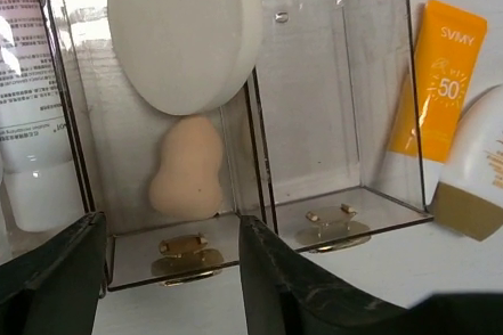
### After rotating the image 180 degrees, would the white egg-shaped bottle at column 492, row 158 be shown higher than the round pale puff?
yes

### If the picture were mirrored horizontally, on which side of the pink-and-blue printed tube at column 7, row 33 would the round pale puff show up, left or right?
left

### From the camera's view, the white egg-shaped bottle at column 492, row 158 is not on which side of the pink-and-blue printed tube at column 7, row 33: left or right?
left

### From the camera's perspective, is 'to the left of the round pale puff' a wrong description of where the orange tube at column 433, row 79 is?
yes

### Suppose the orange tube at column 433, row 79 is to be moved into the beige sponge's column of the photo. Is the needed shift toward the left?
yes

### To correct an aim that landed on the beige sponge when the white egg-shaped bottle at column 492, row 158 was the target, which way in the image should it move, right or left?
right

